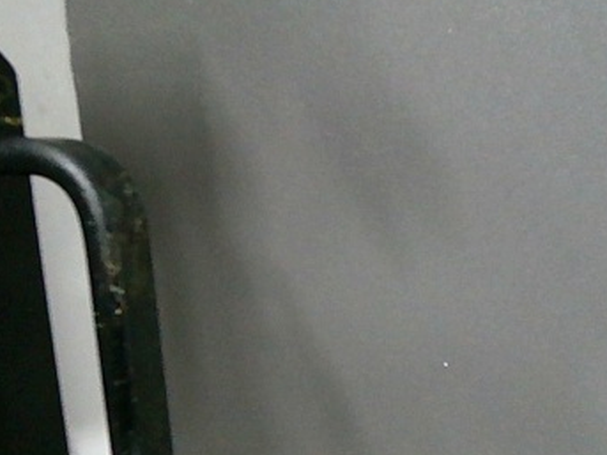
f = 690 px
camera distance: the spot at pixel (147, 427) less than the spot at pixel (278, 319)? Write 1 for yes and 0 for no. 1
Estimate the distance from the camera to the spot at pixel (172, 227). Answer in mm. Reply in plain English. 303 mm from the camera.
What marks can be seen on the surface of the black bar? It has scuffs and small pale, brownish specks where it looks worn or dirty.
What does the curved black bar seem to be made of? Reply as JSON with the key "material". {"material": "metal"}
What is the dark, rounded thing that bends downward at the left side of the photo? It looks like a bent black bar or tube, possibly part of a frame or handle.
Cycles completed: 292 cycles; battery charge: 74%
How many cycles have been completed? 292 cycles
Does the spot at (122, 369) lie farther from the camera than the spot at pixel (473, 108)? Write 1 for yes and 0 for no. 0
